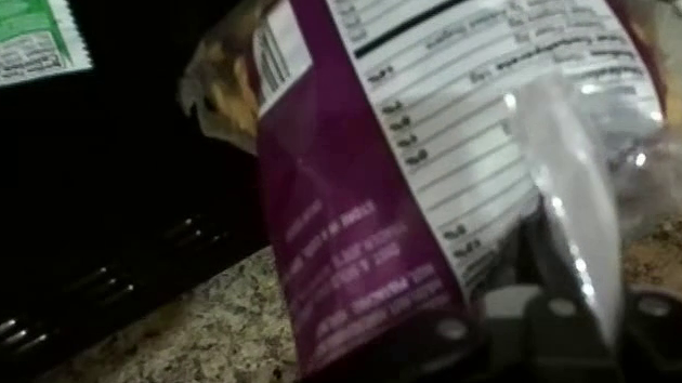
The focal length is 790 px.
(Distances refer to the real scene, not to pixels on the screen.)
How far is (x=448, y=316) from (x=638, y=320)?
1.19 inches

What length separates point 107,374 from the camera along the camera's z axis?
1.350 ft

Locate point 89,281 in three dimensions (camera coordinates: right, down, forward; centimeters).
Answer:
(-9.4, 3.4, 31.1)

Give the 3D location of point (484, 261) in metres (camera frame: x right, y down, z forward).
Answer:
(0.026, 0.013, 0.143)

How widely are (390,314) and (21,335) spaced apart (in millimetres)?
220

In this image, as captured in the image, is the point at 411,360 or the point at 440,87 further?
the point at 440,87

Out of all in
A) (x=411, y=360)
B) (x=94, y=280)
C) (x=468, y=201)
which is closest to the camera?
(x=411, y=360)

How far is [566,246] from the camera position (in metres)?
0.134

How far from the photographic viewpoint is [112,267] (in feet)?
1.015

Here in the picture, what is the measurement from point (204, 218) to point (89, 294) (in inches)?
2.10

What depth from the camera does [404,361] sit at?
111 mm

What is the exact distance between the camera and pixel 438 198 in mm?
148

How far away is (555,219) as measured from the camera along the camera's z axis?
0.450ft

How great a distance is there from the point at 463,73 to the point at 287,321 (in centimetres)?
26.8

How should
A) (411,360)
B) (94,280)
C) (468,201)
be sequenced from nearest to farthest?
(411,360) < (468,201) < (94,280)

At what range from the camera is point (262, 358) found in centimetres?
39.6

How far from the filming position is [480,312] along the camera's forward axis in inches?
5.22

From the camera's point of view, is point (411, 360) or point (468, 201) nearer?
point (411, 360)

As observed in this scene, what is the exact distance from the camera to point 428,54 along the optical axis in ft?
0.514

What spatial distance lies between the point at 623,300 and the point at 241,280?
0.304 meters

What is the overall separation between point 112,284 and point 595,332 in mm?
236

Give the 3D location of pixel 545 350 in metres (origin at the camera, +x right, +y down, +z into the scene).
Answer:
(0.029, 0.022, 0.110)
